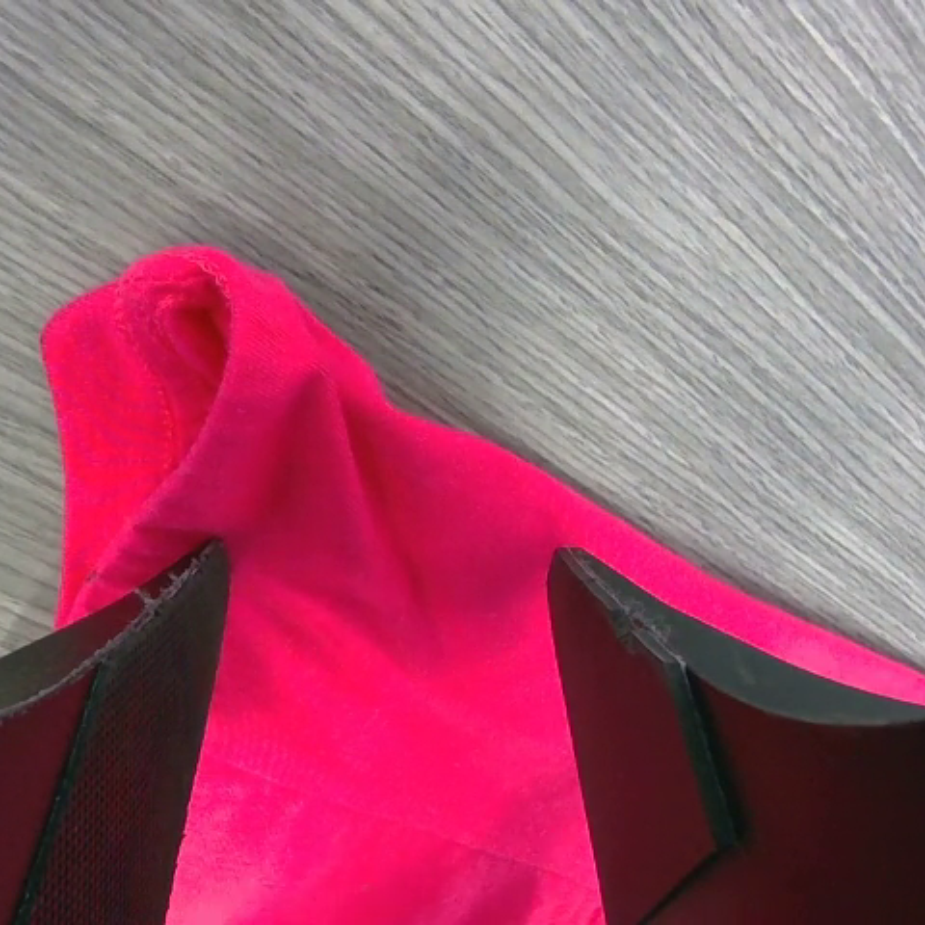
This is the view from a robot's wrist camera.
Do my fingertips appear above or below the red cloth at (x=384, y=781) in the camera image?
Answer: above
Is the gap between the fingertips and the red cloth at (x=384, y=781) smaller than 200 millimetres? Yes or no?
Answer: yes
